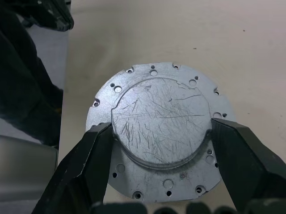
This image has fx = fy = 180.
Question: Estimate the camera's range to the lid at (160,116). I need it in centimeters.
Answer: That's 9.7 cm.

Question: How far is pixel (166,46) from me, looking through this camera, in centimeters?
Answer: 18.7 cm, roughly.

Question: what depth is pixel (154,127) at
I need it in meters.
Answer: Roughly 0.095 m.

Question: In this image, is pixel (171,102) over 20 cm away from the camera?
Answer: Nope

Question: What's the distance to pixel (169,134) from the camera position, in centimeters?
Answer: About 9.3 cm.

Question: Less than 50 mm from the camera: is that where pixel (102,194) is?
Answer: Nope

